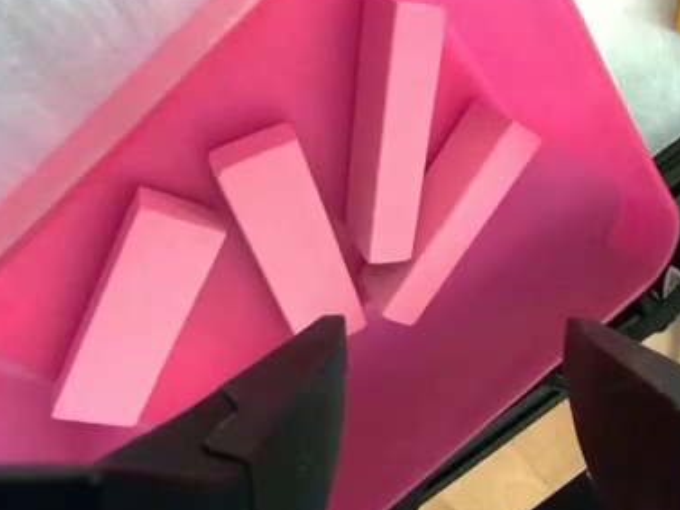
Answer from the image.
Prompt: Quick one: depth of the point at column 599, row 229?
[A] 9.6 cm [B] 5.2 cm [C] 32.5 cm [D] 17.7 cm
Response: [D]

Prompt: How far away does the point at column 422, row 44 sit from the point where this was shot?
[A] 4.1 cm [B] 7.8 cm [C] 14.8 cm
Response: [C]

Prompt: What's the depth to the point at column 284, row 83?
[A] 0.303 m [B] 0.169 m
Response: [B]

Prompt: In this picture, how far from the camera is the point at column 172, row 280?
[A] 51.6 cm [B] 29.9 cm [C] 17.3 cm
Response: [C]

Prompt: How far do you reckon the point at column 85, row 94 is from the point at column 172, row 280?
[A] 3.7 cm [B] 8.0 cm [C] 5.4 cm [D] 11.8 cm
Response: [C]

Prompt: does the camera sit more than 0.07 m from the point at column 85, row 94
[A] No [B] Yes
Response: [B]

